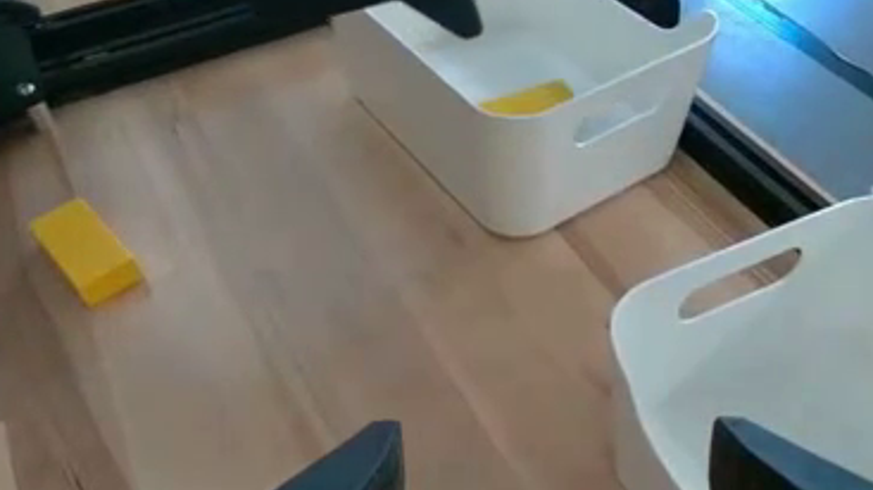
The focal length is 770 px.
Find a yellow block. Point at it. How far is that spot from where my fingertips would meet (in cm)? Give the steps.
Where the fingertips would meet: pixel (568, 449), depth ≈ 10.9 cm
Yellow block: pixel (93, 260), depth ≈ 37.2 cm
Ahead = object depth - fingertip depth = 37.2 - 10.9 = 26.3 cm
Right of the fingertips ≈ -20.5 cm
Down from the fingertips ≈ -4.6 cm
Straight-line distance = √(ahead² + right² + down²) = √(26.3² + (-20.5)² + (-4.6)²) = 33.7 cm
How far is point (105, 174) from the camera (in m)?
0.43
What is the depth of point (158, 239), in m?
0.40
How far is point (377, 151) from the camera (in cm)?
44.3
